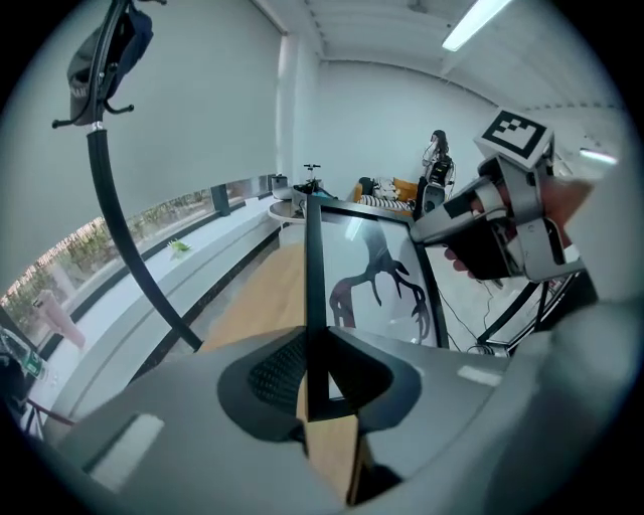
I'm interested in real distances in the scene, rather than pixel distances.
Q1. Distance between point (343, 278) and point (235, 291) please
A1. 115.1 centimeters

Q2. Give the depth of point (235, 291) relative to the camera.
A2. 104.9 centimeters

Q3. What's the camera depth reading for point (332, 215)?
A3. 15.5 centimeters

Q4. Give the 3D distance separating point (309, 267) and point (216, 134).
A4. 134.8 centimeters

